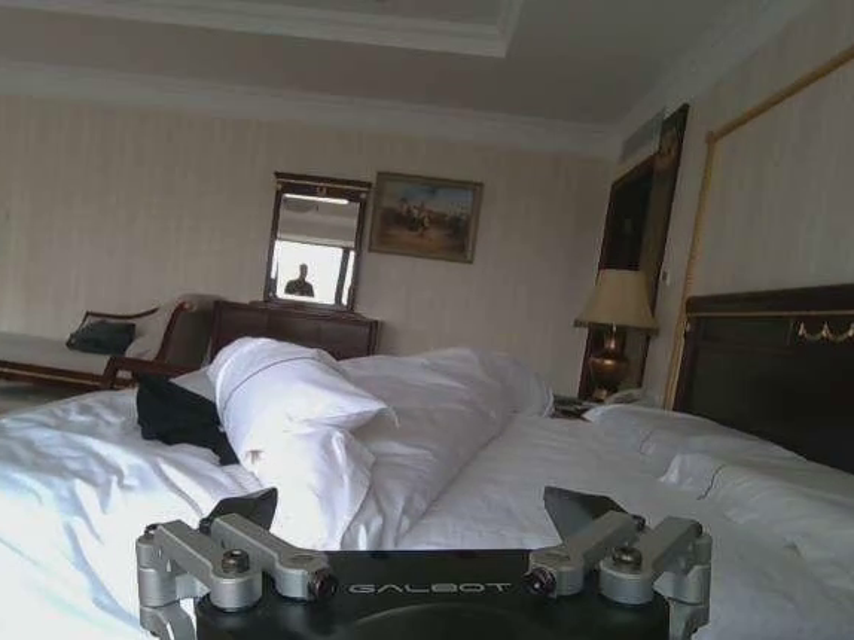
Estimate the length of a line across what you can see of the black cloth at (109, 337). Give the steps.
True size ≈ 42.1 cm
Edges: (71, 335), (133, 339)
Apparent size = √((133 - 71)² + (339 - 335)²) = 62 px
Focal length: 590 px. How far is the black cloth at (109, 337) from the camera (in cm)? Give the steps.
Distance = focal length × true size / apparent size = 590 × 42.1 / 62 = 400.6 cm
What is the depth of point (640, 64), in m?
3.238
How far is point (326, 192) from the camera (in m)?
4.378
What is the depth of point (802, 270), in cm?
196.7
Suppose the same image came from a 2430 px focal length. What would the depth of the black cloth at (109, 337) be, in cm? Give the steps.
Distance = focal length × true size / apparent size = 2430 × 42.1 / 62 = 1650.0 cm
